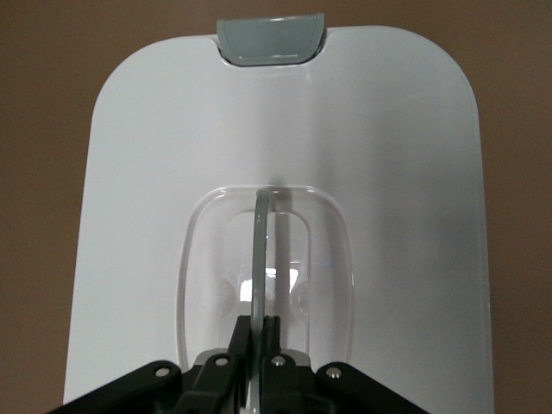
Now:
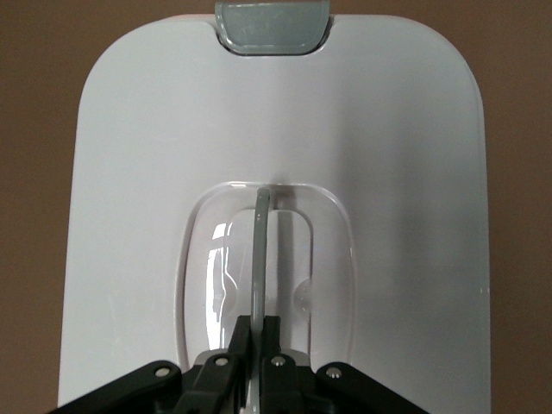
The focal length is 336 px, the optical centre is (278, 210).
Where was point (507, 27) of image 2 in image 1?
[463, 45]
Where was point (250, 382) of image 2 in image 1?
on the gripper
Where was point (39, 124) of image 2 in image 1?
[55, 133]
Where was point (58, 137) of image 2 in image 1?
[74, 144]
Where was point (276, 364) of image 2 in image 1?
on the gripper
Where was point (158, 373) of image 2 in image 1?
on the gripper
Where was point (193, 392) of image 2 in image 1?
on the gripper
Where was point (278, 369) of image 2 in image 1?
on the gripper
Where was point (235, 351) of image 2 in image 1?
on the gripper
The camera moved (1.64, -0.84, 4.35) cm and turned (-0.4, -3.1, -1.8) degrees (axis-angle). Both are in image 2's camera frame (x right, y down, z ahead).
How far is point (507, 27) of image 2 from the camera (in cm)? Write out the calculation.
In image 1: (463, 45)
Lens distortion: small
With the camera's turn undone = (463, 45) rotated by (0.4, 3.1, 1.8) degrees = (494, 43)
Parallax in y = 43 - 27 = 16 px
Pixels from centre = 43 - 210 = -167 px
Depth = (focal length * move down - pixels from centre * move ahead) / parallax = (336 * (-0.84) - (-167) * 4.35) / 16 = (-282.24 - (-726.45)) / 16 = 444.21 / 16 = 27.8 cm
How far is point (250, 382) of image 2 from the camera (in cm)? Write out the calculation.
In image 1: it moves with the camera, so can't triangulate
Estimated depth ≈ 13.6 cm
